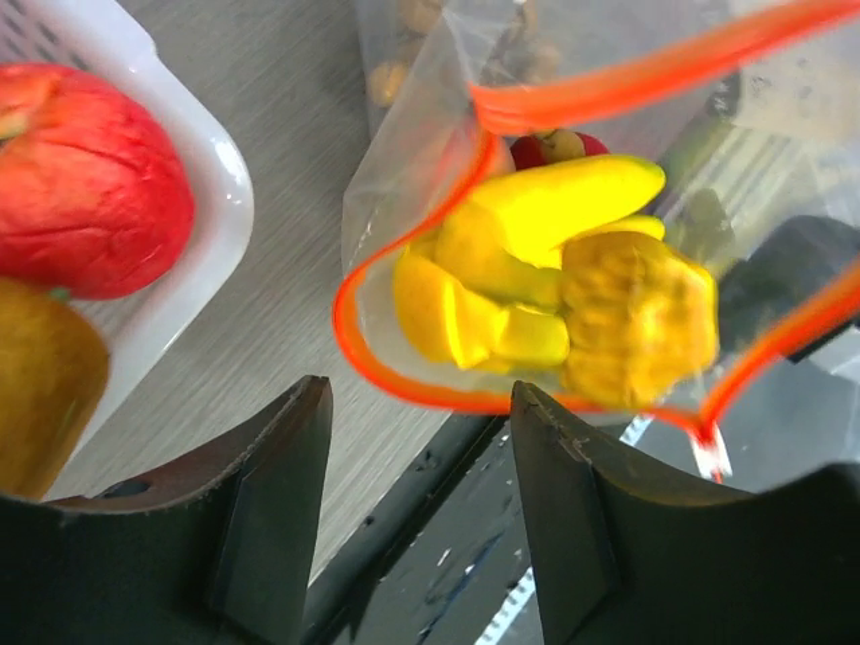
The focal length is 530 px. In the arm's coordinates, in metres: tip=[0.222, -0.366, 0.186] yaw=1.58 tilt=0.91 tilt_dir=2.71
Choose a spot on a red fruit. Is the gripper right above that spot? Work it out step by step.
Red fruit: at (97, 200)
Where the gripper would land: (278, 336)
Offset right in the image: about -0.078 m
Offset up in the image: about 0.052 m
Image right, in the arm's axes = (cos(yaw), sin(yaw)) = (cos(1.58), sin(1.58)) = (-0.009, 1.000)
Image up, in the arm's axes = (-sin(yaw), cos(yaw)) = (-1.000, -0.009)
Move = offset right * image right + offset up * image up = -0.078 * (-0.009, 1.000) + 0.052 * (-1.000, -0.009) = (-0.051, -0.078) m
Target = tip + move = (0.222, -0.366) + (-0.051, -0.078) = (0.171, -0.444) m
Length of the move = sqrt((-0.051)^2 + (-0.078)^2) = 0.093 m
Lined up (within 0.02 m)? 0.093 >= 0.02, so no
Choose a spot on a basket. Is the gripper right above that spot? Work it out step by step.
Basket: at (90, 34)
Where the gripper would land: (278, 336)
Offset right in the image: about -0.078 m
Offset up in the image: about 0.103 m
Image right, in the arm's axes = (cos(yaw), sin(yaw)) = (cos(1.58), sin(1.58)) = (-0.009, 1.000)
Image up, in the arm's axes = (-sin(yaw), cos(yaw)) = (-1.000, -0.009)
Move = offset right * image right + offset up * image up = -0.078 * (-0.009, 1.000) + 0.103 * (-1.000, -0.009) = (-0.102, -0.079) m
Target = tip + move = (0.222, -0.366) + (-0.102, -0.079) = (0.120, -0.445) m
Length of the move = sqrt((-0.102)^2 + (-0.079)^2) = 0.129 m
Lined up (within 0.02 m)? 0.129 >= 0.02, so no
